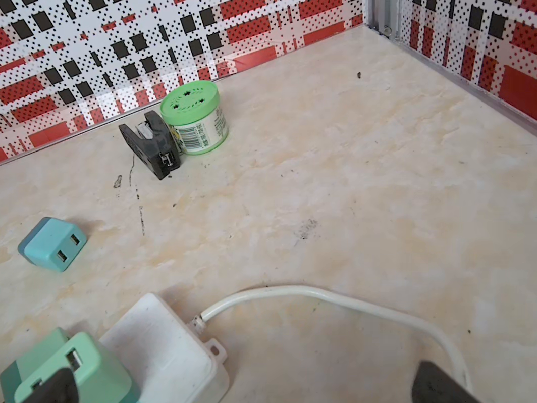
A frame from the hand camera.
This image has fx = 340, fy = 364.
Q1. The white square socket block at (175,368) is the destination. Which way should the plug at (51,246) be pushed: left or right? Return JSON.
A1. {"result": "right"}

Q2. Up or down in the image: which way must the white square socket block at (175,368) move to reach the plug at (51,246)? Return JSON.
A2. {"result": "up"}

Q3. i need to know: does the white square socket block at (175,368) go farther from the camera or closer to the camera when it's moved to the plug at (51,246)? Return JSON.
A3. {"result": "farther"}

